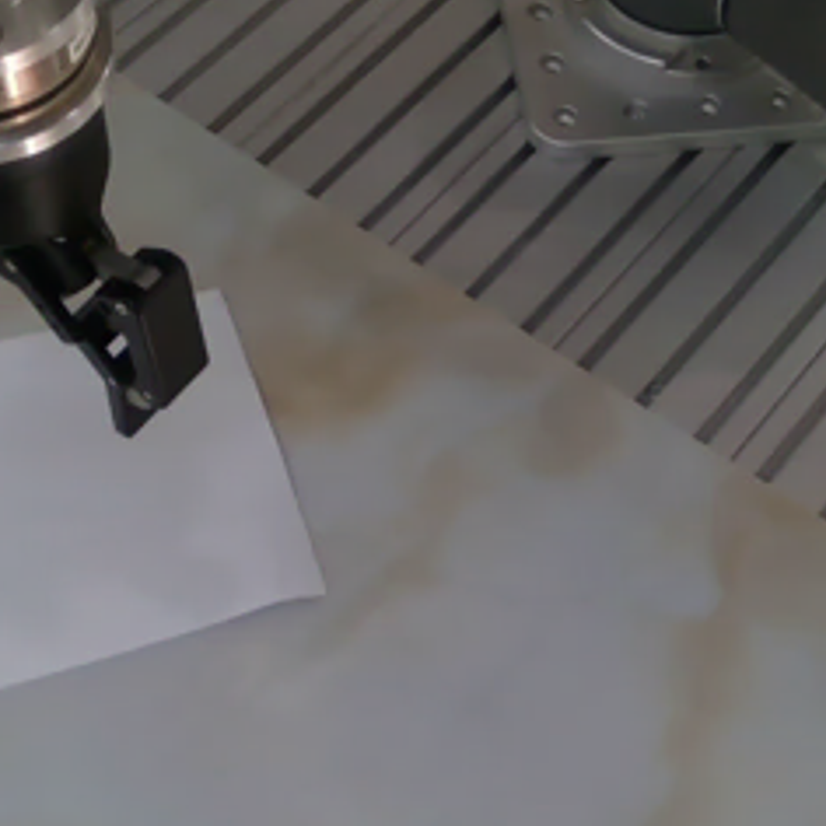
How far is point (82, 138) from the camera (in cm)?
52.0
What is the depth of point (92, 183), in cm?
53.8
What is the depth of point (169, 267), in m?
0.55
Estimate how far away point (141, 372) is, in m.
0.57
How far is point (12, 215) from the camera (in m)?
0.52
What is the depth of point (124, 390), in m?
0.59
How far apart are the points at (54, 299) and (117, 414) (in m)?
0.06
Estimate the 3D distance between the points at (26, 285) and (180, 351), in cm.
6.0
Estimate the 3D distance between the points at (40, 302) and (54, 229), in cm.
4.3
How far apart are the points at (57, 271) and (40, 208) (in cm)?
3.7
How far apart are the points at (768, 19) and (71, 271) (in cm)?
52.0
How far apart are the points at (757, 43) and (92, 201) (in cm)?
52.6
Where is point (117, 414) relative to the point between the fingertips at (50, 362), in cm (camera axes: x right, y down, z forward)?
3.1, 2.3, -3.2
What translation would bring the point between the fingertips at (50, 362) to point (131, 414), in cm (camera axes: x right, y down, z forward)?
3.6, 2.3, -3.0
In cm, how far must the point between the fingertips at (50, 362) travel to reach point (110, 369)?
7.1
